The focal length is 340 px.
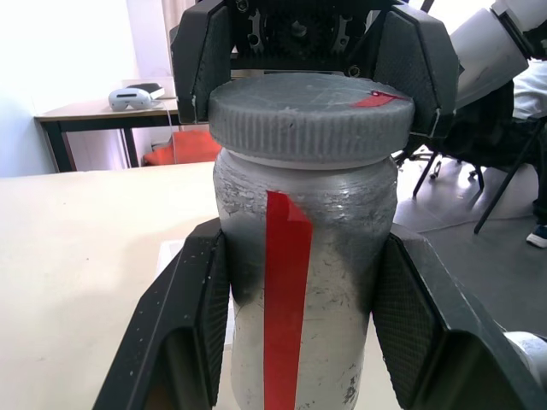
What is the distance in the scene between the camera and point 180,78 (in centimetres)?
7.5

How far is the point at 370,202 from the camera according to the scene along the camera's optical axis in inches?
2.75

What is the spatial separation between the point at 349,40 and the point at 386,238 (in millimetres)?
82

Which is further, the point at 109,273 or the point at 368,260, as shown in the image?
the point at 109,273

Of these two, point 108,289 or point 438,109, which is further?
point 108,289

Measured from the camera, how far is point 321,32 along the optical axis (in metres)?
0.13

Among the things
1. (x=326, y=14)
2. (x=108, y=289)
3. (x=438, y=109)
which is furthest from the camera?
(x=108, y=289)

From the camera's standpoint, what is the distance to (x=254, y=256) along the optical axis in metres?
0.08

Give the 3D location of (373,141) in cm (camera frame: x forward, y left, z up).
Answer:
(6.4, -1.9, 1.2)

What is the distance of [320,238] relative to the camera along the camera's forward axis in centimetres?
6.9

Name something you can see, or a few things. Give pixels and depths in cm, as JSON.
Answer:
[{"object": "silvery-grey jar", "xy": [333, 283], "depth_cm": 7.5}]

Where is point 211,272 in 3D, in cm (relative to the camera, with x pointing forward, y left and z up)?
(7.0, 1.3, -1.4)

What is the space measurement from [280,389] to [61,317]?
310 mm

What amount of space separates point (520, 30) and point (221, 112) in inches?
11.41

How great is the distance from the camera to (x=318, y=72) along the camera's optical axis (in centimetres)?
13.2

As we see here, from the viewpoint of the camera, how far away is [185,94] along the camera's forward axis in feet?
0.24

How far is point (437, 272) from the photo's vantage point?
6.7 cm

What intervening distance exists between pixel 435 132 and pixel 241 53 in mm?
85
